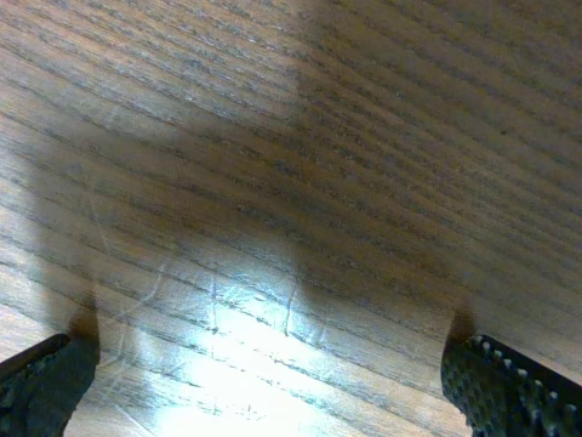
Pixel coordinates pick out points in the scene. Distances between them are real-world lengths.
Tell me the distance between pixel <184, 245> and pixel <147, 57>. A rough figure will do.
roughly 4 centimeters

Can you tell how far pixel <184, 245> is from the camera? A rough figure will do.
roughly 9 centimeters

So how far away from us is pixel <147, 57> in this picture? A rough figure will do.
roughly 7 centimeters

Is pixel <13, 401> at less than 3 centimeters from the camera?
no

How far is pixel <357, 29> from me, looking through this camera? A rough figure will do.
roughly 7 centimeters

What is the Euclidean distance between pixel <142, 413> and pixel <13, 401>? A rough figure will do.
roughly 4 centimeters

Identify the one closer to the camera: pixel <329, 51> or pixel <142, 413>.
pixel <329, 51>

